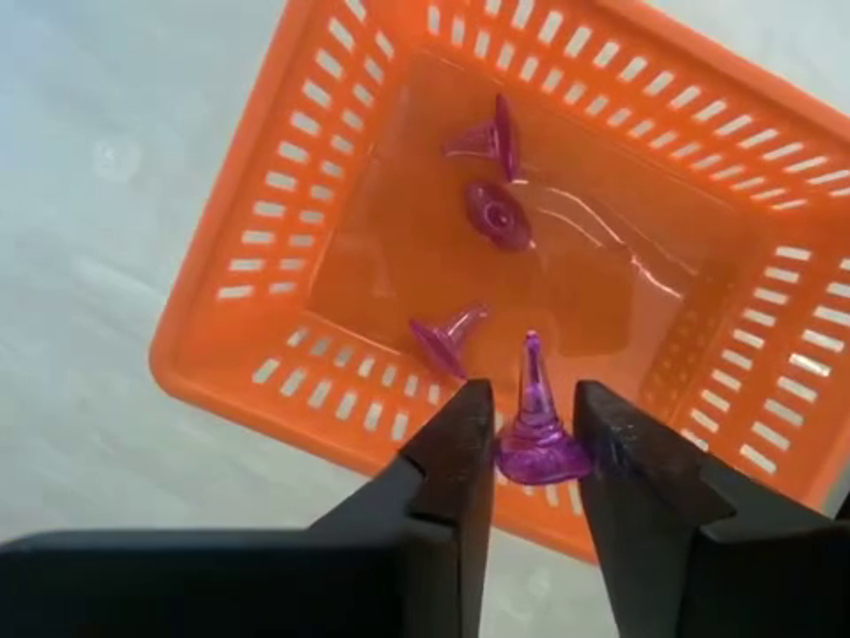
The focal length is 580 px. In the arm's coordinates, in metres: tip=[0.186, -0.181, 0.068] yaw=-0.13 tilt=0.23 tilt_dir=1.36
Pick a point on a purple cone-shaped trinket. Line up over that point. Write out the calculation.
Purple cone-shaped trinket: at (539, 442)
Going straight down, the gripper lands at: (547, 412)
Offset right in the picture ≈ -0.003 m
Offset up in the picture ≈ -0.001 m
Picture right, in the arm's axes = (cos(yaw), sin(yaw)) = (cos(-0.13), sin(-0.13)) = (0.992, -0.130)
Picture up, in the arm's axes = (-sin(yaw), cos(yaw)) = (0.130, 0.992)
Move = offset right · picture right + offset up · picture up = -0.003 · (0.992, -0.130) + (-0.001) · (0.130, 0.992) = (-0.003, -0.001) m
Target = tip + move = (0.186, -0.181) + (-0.003, -0.001) = (0.183, -0.182) m
Length of the move = √((-0.003)² + (-0.001)²) = 0.003 m
Lined up to begin with (within 0.02 m)? 0.003 < 0.02, so yes
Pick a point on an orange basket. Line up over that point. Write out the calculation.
Orange basket: at (248, 266)
Going straight down, the gripper lands at: (547, 412)
Offset right in the picture ≈ -0.066 m
Offset up in the picture ≈ 0.026 m
Picture right, in the arm's axes = (cos(yaw), sin(yaw)) = (cos(-0.13), sin(-0.13)) = (0.992, -0.130)
Picture up, in the arm's axes = (-sin(yaw), cos(yaw)) = (0.130, 0.992)
Move = offset right · picture right + offset up · picture up = -0.066 · (0.992, -0.130) + 0.026 · (0.130, 0.992) = (-0.062, 0.034) m
Target = tip + move = (0.186, -0.181) + (-0.062, 0.034) = (0.124, -0.147) m
Length of the move = √((-0.062)² + 0.034²) = 0.071 m
Lined up to begin with (within 0.02 m)? 0.071 ≥ 0.02, so no
